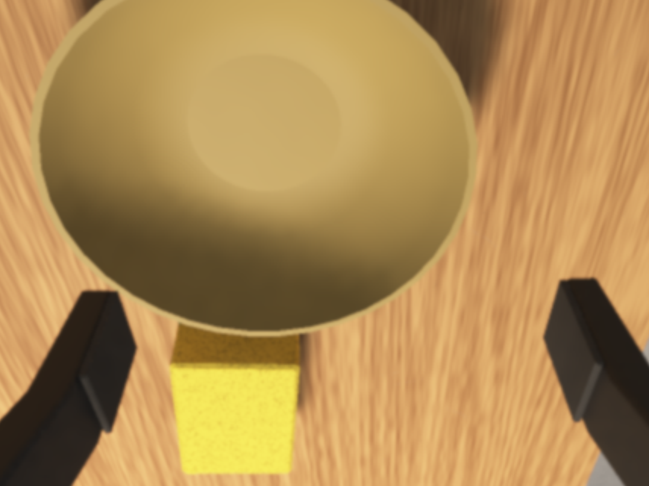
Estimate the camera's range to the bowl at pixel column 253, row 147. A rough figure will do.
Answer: 273mm
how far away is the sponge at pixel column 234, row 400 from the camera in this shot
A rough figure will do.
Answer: 331mm
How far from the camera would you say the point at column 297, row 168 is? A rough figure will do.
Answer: 281mm
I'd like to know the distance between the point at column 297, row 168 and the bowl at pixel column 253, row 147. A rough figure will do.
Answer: 22mm
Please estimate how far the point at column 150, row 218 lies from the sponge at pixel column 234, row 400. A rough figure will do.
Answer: 115mm
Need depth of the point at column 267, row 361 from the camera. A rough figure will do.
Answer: 318mm
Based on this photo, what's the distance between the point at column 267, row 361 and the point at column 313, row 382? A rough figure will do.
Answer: 74mm
